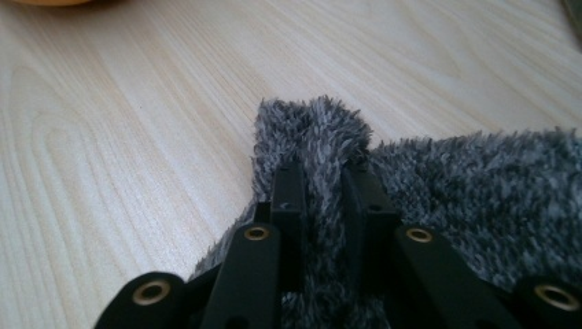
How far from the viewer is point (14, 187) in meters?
0.123

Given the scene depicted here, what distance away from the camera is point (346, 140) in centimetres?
9.7

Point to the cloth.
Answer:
[481, 191]

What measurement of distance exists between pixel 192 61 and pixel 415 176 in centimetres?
11.9

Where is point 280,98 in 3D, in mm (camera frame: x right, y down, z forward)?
(-5, -31, 138)

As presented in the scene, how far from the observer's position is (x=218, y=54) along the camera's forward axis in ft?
0.499

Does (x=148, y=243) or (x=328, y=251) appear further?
(x=148, y=243)

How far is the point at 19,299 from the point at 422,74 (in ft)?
0.604

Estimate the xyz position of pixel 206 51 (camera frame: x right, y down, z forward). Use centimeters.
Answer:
(-4.3, -5.8, 15.3)

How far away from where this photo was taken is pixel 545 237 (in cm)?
8.8

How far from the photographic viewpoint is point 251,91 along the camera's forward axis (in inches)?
5.53

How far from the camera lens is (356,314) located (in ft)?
0.268

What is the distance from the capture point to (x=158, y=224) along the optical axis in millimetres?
114

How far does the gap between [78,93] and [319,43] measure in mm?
121

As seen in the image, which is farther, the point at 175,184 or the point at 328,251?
the point at 175,184

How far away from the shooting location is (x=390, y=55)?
0.146 m

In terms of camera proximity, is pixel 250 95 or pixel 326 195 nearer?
pixel 326 195

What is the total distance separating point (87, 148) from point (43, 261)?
4.8cm
